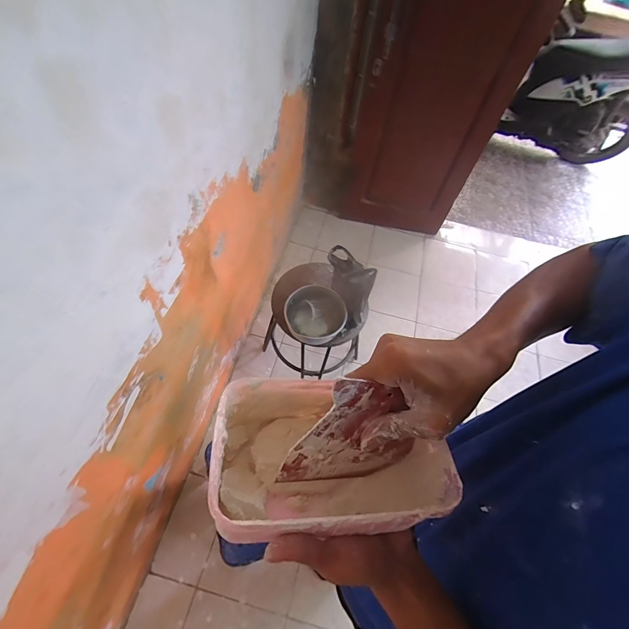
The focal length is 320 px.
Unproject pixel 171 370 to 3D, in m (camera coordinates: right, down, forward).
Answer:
(-0.355, 0.139, 0.806)

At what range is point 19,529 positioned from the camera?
463 millimetres

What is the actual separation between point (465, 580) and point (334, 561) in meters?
0.13

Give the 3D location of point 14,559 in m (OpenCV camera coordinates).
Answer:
(-0.436, 0.356, 0.471)

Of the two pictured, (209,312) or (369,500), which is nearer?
(369,500)

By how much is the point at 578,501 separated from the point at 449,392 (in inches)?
3.91

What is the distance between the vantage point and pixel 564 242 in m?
2.21

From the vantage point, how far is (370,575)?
260 millimetres

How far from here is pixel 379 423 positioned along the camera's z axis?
0.25 metres

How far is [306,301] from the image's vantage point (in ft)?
3.31

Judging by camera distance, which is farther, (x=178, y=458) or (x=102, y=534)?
(x=178, y=458)

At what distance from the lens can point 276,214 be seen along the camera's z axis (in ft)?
4.68

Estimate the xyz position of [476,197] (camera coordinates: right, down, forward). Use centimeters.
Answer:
(120.6, -87.1, 241.9)

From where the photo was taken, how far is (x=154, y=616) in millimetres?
980

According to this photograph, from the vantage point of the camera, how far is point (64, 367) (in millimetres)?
463

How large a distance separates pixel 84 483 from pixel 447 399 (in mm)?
664

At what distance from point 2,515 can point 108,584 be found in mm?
545

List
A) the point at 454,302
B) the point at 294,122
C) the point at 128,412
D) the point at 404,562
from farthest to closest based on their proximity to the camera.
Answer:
the point at 454,302
the point at 294,122
the point at 128,412
the point at 404,562

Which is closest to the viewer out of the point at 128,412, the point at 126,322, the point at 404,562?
the point at 404,562

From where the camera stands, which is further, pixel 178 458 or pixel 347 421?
pixel 178 458

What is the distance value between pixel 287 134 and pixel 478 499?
127.8 centimetres

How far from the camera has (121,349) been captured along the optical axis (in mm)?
578

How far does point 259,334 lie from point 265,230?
481 millimetres
